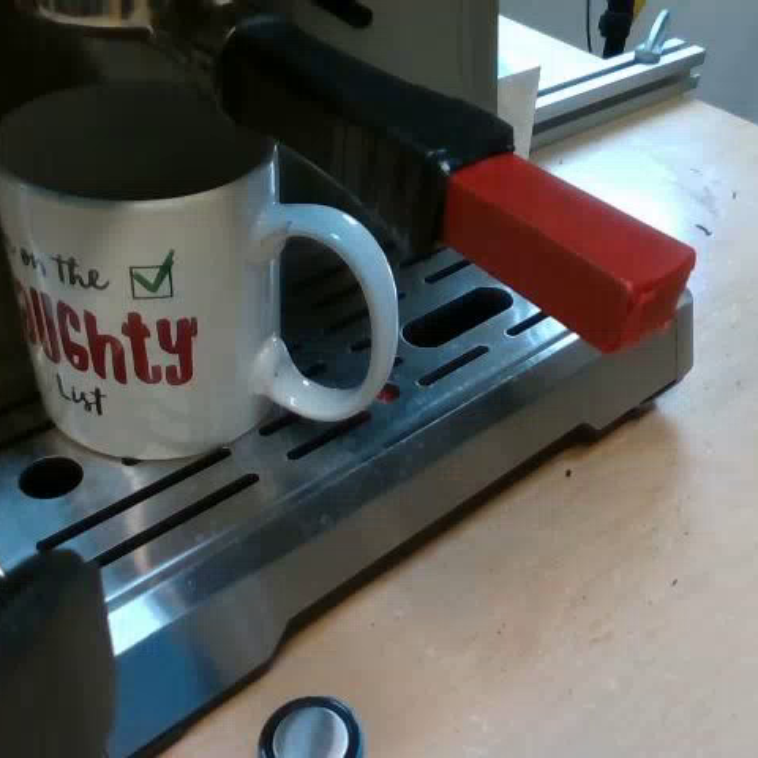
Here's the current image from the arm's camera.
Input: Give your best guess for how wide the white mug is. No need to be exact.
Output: 10 centimetres
